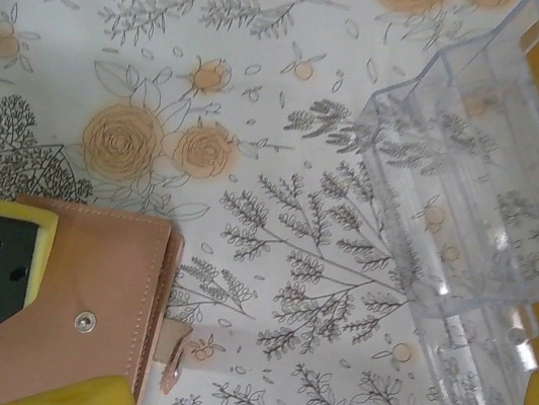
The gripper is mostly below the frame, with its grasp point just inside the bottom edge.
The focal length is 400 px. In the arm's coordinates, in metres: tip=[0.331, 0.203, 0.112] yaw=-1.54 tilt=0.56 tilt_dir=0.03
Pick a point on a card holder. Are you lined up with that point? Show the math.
Card holder: pixel (91, 305)
Where the gripper would land: (327, 341)
Offset right in the picture ≈ -0.105 m
Offset up in the picture ≈ 0.019 m
Picture right, in the arm's axes = (cos(yaw), sin(yaw)) = (cos(-1.54), sin(-1.54)) = (0.031, -1.000)
Picture up, in the arm's axes = (-sin(yaw), cos(yaw)) = (1.000, 0.031)
Move = offset right × picture right + offset up × picture up = -0.105 × (0.031, -1.000) + 0.019 × (1.000, 0.031) = (0.016, 0.106) m
New position = tip + move = (0.331, 0.203) + (0.016, 0.106) = (0.347, 0.309) m
Length of the move = √(0.016² + 0.106²) = 0.107 m
Lined up (within 0.02 m)? 0.107 ≥ 0.02, so no
